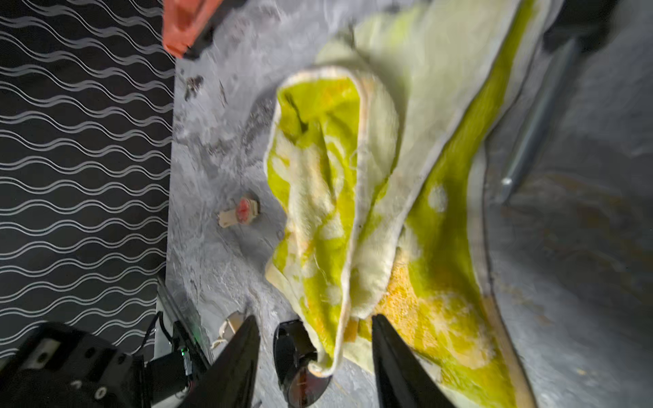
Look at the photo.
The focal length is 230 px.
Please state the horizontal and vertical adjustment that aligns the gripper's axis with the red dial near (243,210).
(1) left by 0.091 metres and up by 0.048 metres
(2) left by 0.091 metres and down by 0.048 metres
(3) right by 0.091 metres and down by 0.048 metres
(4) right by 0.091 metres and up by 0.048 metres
(2)
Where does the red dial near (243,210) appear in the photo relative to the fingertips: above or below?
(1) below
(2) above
(2)
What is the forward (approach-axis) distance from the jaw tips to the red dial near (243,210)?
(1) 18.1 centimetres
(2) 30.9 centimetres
(1)
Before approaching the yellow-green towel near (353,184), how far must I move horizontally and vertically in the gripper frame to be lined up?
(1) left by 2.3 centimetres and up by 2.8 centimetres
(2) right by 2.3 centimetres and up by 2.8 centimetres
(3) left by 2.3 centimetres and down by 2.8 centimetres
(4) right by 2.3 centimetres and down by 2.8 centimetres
(2)
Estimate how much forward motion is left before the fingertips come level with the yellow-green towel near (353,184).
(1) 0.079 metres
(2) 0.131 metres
(1)
